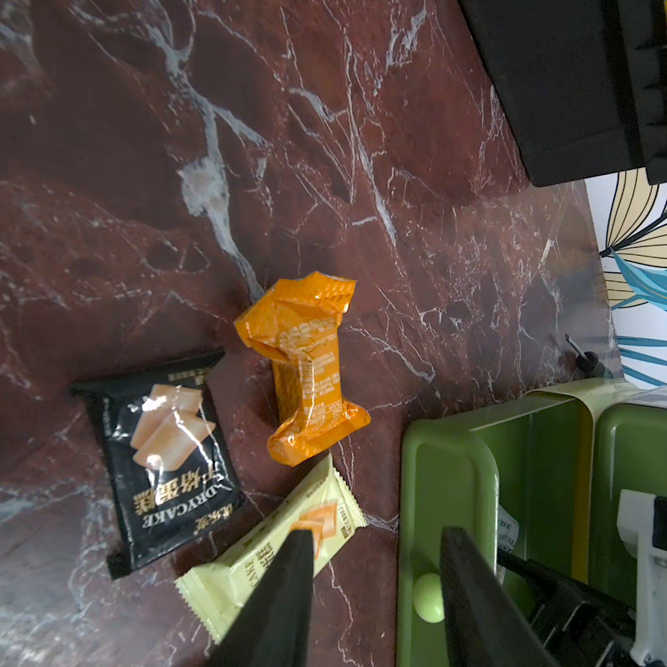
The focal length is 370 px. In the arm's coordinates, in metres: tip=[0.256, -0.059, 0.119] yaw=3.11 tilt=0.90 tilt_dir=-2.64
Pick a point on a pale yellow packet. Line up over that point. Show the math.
Pale yellow packet: at (247, 560)
Spot straight below the gripper: (214, 450)
Gap right in the picture ≈ 0.014 m
Gap up in the picture ≈ -0.051 m
Picture right, in the arm's axes = (cos(yaw), sin(yaw)) = (cos(3.11), sin(3.11)) = (-1.000, 0.032)
Picture up, in the arm's axes = (-sin(yaw), cos(yaw)) = (-0.032, -1.000)
Move = gap right × picture right + gap up × picture up = 0.014 × (-1.000, 0.032) + (-0.051) × (-0.032, -1.000) = (-0.012, 0.051) m
New position = tip + move = (0.256, -0.059) + (-0.012, 0.051) = (0.244, -0.008) m
Length of the move = √((-0.012)² + 0.051²) = 0.052 m
Lined up before the move (within 0.02 m)? 0.052 ≥ 0.02, so no
